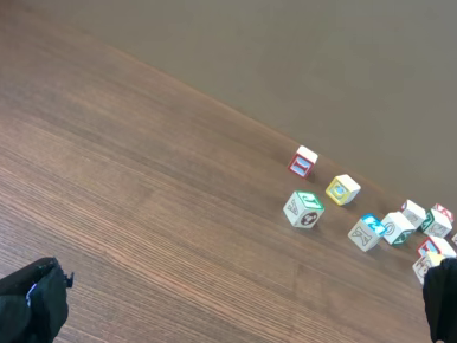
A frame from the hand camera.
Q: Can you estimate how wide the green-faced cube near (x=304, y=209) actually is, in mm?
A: 40
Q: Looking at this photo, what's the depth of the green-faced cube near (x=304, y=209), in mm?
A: 426
